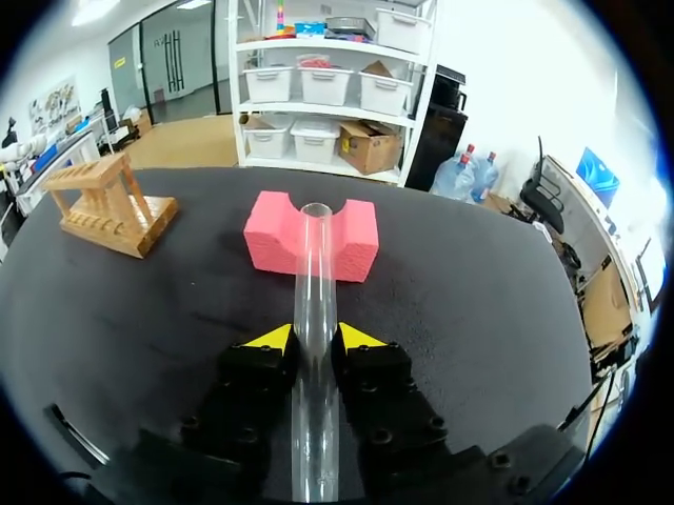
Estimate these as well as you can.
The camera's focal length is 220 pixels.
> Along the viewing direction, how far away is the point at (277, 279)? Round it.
approx. 15 cm
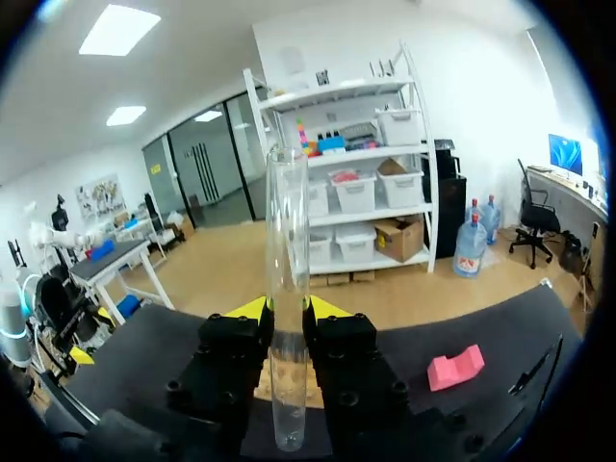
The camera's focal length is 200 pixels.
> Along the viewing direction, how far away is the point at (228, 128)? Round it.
approx. 311 cm
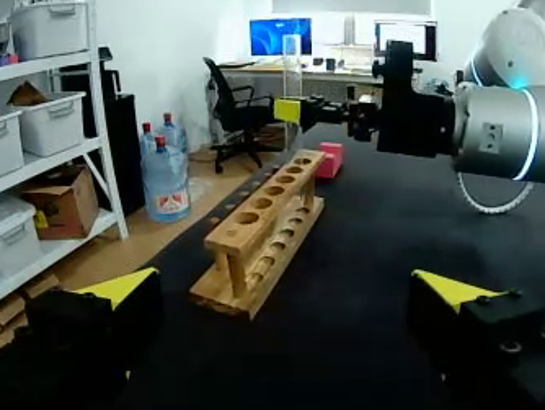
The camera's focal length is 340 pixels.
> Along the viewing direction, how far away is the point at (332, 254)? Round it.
approx. 40 cm
